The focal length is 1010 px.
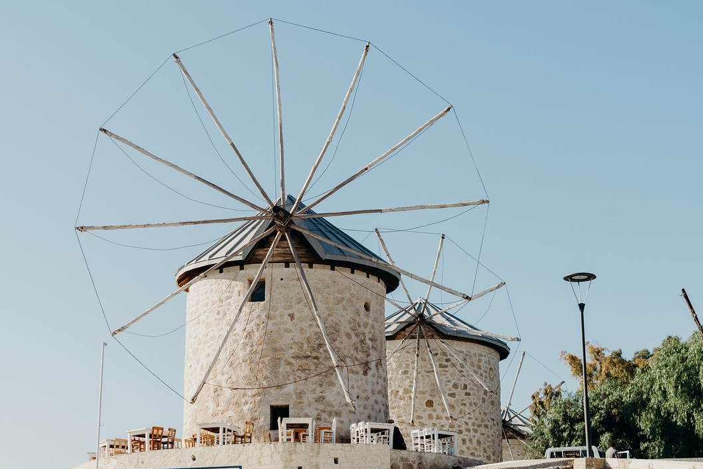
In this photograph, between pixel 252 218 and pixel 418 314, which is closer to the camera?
pixel 252 218

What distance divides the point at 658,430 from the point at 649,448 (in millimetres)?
747

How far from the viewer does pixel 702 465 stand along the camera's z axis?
51.5 ft

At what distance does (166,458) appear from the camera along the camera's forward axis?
1913cm

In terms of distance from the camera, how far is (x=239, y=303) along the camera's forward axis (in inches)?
859

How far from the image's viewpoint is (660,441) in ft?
87.1

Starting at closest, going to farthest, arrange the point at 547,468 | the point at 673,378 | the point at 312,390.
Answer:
the point at 547,468
the point at 312,390
the point at 673,378

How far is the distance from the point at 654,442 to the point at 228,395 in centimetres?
1220

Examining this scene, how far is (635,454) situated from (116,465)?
15128 mm

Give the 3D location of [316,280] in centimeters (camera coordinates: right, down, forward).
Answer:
(-77, 101, 2193)

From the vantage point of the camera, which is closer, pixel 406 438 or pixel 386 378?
pixel 386 378

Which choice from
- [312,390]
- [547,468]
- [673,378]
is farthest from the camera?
[673,378]

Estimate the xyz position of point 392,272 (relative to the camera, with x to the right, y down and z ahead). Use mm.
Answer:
(947, 878, 23507)

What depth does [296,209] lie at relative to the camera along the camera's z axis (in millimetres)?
22290

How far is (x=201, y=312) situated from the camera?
22.6 m

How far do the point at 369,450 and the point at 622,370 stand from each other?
70.8 feet

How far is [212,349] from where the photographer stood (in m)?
21.8

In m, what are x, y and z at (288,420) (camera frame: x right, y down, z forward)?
(-1.19, 3.54, 19.25)

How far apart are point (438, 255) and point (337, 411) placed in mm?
8697

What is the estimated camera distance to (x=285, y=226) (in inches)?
851

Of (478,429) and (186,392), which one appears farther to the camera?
(478,429)

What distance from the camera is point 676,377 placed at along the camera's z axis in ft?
86.4

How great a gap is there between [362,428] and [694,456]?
11.2 m
